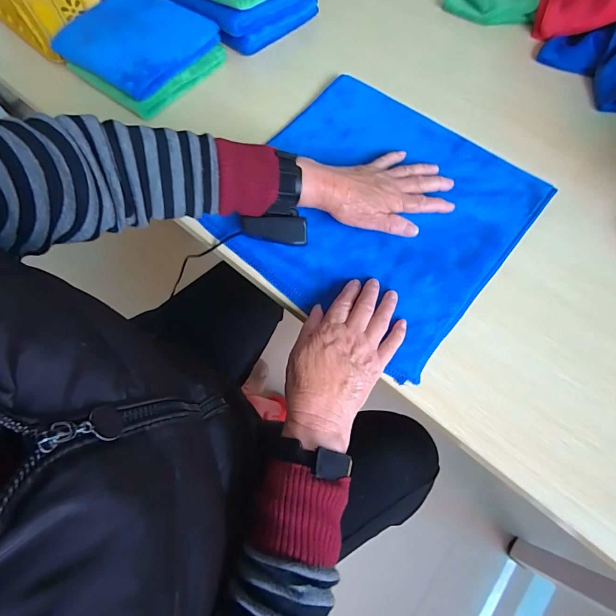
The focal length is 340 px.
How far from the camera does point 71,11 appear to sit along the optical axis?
498mm

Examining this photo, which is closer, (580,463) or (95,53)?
(580,463)

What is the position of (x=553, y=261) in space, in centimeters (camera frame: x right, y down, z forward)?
(28.5, -5.5, 39.3)

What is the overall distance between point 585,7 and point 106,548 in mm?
799

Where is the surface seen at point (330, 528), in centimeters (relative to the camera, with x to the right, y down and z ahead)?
(1.7, 16.2, 25.2)

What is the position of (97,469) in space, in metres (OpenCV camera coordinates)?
(-0.086, 0.066, 0.141)

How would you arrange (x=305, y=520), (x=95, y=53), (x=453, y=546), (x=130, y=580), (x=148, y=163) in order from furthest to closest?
1. (x=453, y=546)
2. (x=95, y=53)
3. (x=148, y=163)
4. (x=305, y=520)
5. (x=130, y=580)

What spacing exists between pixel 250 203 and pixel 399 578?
3.780 feet

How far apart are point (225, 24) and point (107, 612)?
2.086ft

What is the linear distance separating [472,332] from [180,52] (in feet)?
1.73

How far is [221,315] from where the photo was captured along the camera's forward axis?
62.0 centimetres

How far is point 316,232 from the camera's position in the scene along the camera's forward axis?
39.6 centimetres

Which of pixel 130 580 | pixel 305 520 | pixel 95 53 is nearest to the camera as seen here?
pixel 130 580

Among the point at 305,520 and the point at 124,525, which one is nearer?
the point at 124,525

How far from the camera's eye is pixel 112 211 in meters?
0.30

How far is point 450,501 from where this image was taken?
1.08 meters

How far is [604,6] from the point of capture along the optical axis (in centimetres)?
48.1

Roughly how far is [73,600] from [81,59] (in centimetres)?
62.2

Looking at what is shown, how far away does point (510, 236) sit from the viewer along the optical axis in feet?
1.31

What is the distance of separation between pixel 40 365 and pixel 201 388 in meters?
0.17

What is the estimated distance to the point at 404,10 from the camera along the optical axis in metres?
0.62

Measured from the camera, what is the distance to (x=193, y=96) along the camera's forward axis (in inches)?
19.74
